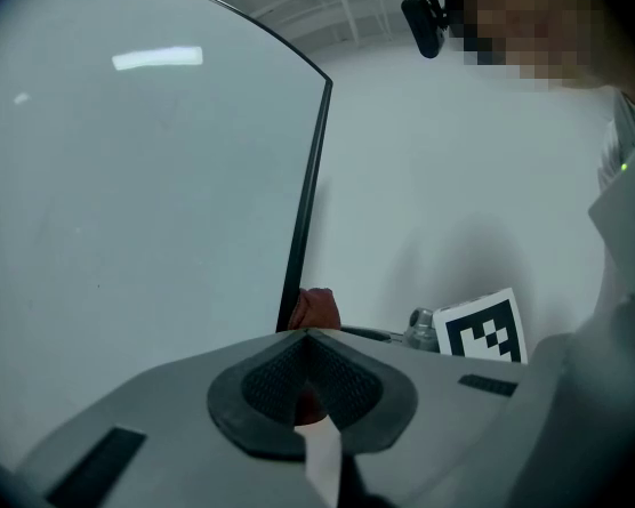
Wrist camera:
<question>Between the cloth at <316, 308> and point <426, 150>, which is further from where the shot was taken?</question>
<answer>Point <426, 150>.</answer>
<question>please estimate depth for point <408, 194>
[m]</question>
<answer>Approximately 0.396 m.</answer>
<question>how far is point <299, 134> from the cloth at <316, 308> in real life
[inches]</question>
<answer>Approximately 8.9 in.</answer>
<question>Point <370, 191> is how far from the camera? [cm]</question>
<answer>Approximately 43.6 cm.</answer>
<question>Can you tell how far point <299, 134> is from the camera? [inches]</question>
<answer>Approximately 8.2 in.</answer>
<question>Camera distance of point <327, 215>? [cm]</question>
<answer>Approximately 46.2 cm.</answer>
